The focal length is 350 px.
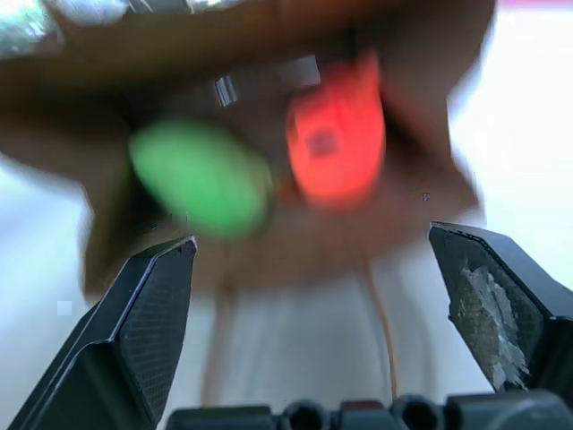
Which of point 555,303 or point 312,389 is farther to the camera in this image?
point 312,389

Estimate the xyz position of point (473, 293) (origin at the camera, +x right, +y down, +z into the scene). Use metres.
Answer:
(0.043, 0.018, 0.080)

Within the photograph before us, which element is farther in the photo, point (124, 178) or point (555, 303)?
point (124, 178)

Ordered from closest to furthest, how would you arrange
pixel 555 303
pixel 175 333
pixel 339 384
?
pixel 555 303 < pixel 175 333 < pixel 339 384

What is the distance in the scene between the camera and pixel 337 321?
0.155 metres

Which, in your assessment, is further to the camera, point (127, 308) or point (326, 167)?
point (326, 167)

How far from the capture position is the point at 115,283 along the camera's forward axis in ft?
0.235

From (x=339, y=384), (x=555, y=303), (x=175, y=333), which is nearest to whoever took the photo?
(x=555, y=303)

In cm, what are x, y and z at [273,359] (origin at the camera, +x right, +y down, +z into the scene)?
(-0.4, 6.2, 15.1)

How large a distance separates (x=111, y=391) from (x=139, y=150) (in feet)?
0.420

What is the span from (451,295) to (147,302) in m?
0.073

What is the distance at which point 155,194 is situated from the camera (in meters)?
0.174

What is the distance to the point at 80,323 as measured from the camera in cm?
6.4

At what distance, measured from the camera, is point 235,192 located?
173 mm

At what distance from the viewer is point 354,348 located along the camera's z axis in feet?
0.478

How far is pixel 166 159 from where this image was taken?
16.2 centimetres

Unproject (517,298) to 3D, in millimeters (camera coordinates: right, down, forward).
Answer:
(44, 16, 65)

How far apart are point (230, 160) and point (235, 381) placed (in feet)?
0.319

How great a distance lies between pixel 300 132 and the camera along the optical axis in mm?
179

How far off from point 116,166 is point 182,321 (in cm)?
11.2

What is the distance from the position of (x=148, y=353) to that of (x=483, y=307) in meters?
0.071

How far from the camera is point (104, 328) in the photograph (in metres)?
0.062
